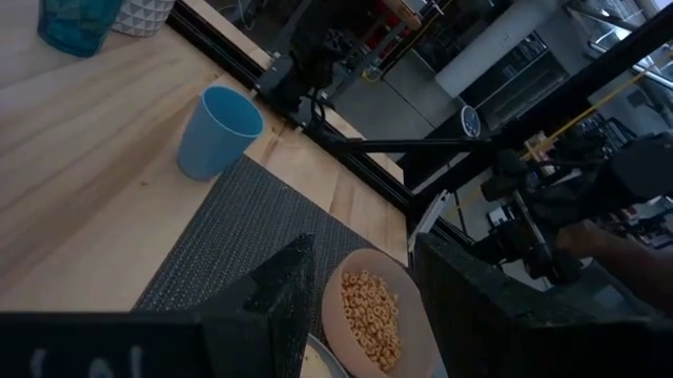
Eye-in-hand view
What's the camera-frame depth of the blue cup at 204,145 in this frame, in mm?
Estimated at 385 millimeters.

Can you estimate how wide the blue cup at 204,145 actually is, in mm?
roughly 68 millimeters

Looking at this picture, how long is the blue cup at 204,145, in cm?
Roughly 11.8 centimeters.

